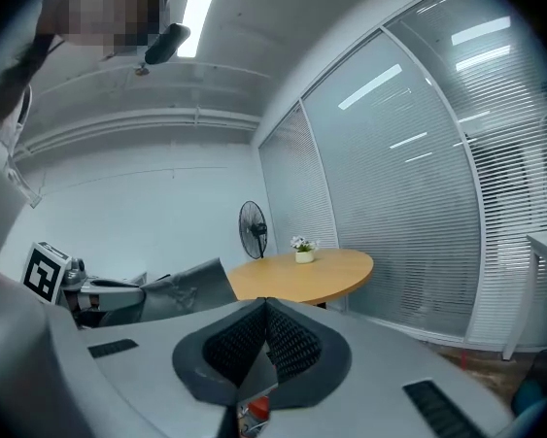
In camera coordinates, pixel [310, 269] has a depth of 81 centimetres.
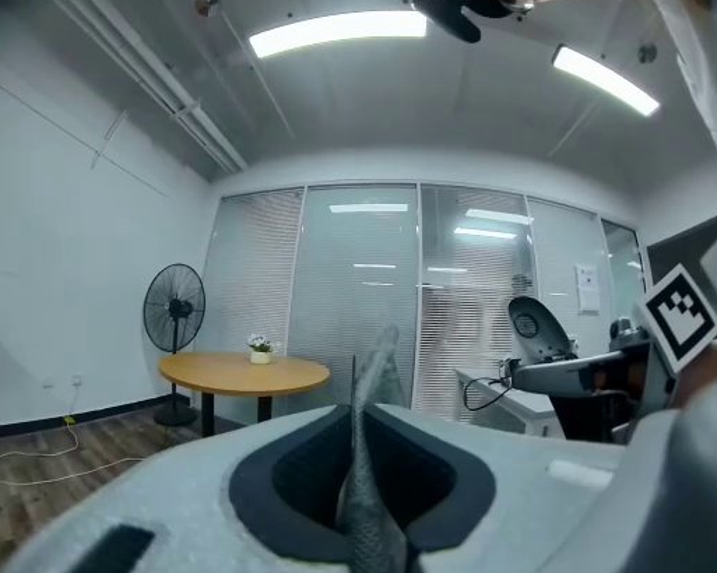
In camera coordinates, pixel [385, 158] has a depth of 203 centimetres.
